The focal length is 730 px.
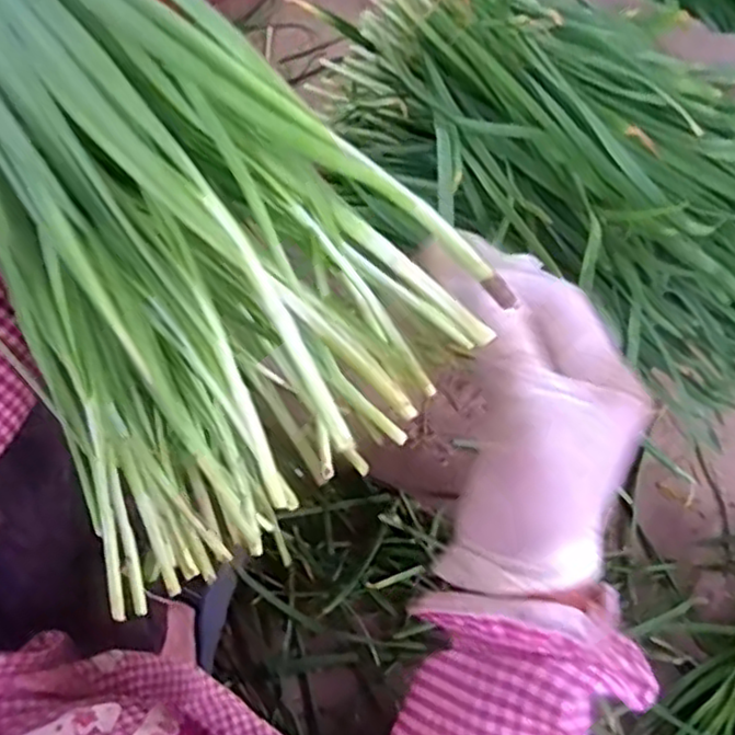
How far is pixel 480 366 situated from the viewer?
0.897 feet

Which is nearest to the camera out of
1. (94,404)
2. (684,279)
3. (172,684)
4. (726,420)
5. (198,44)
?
(198,44)

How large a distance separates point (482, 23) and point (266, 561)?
18.40 inches

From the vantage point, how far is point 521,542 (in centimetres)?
26.2

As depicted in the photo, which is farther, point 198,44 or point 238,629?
point 238,629

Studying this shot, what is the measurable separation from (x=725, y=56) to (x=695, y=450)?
1.130 feet

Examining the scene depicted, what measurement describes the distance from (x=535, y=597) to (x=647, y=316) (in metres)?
0.310

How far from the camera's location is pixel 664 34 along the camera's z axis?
60.0cm

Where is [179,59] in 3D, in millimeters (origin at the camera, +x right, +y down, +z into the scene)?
(-55, -89, 220)

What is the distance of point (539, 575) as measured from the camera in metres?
0.260

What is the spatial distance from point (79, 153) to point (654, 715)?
636mm

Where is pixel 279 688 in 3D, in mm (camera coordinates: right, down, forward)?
(-78, 285, 627)

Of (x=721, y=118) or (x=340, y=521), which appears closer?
(x=721, y=118)

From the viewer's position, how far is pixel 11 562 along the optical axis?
0.368m

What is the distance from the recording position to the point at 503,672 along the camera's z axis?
267 mm

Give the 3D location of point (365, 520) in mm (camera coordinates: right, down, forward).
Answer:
(-2, 145, 681)

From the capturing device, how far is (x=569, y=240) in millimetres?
499

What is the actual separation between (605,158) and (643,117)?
4.9 centimetres

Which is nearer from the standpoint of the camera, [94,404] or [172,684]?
[94,404]

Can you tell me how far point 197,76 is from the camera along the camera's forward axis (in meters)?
0.222

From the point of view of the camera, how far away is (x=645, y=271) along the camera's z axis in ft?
1.671

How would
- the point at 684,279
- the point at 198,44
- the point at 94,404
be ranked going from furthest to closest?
the point at 684,279 > the point at 94,404 > the point at 198,44

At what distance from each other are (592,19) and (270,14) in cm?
51.6
